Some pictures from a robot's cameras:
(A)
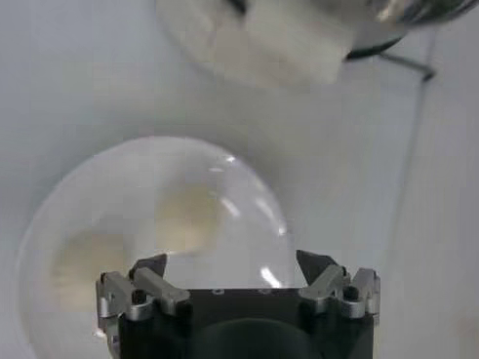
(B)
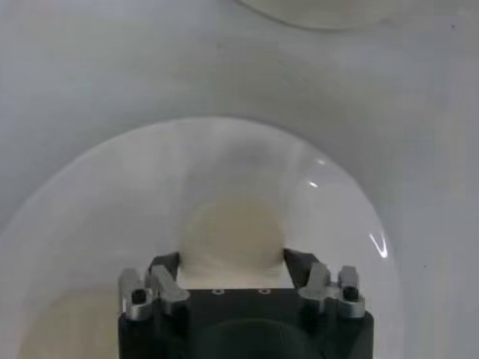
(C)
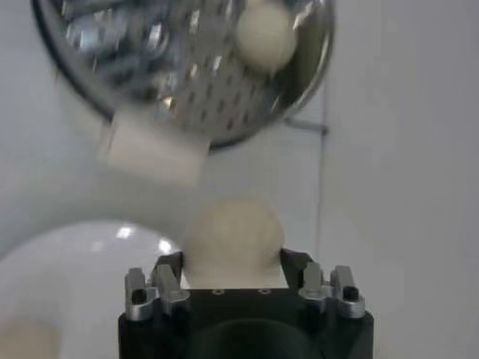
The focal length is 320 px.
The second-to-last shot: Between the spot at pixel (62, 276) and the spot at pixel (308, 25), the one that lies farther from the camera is the spot at pixel (308, 25).
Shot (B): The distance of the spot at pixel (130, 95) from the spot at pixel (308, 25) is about 15 cm.
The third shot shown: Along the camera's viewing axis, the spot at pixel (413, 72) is 66 cm out.
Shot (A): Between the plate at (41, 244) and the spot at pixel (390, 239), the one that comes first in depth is the plate at (41, 244).
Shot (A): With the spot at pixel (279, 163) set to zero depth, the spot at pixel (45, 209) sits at -12 cm.
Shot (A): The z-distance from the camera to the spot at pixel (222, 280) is 41 cm.
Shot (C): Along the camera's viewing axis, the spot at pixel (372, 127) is 65 cm out.
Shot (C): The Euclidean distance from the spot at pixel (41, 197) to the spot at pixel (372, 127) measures 58 cm.
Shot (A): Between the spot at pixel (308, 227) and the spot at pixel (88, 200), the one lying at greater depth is the spot at pixel (308, 227).
